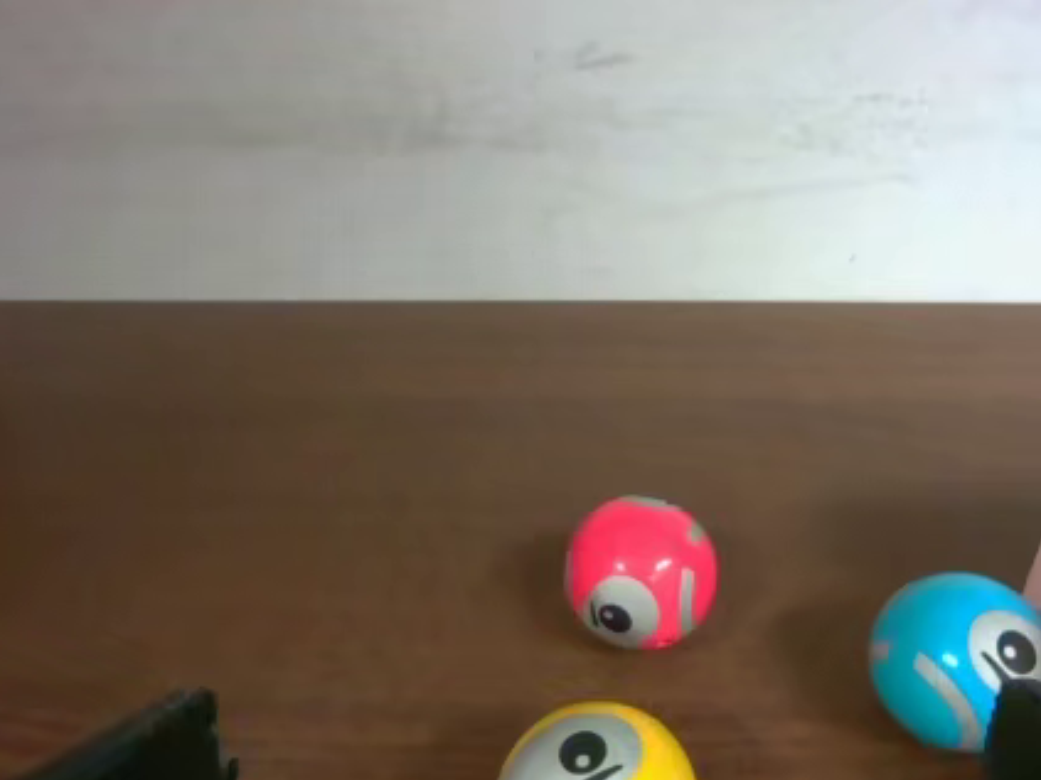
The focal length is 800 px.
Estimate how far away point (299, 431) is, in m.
0.46
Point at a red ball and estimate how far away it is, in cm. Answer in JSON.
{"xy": [643, 557], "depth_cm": 29.1}
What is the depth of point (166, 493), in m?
0.41
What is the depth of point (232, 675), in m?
0.31
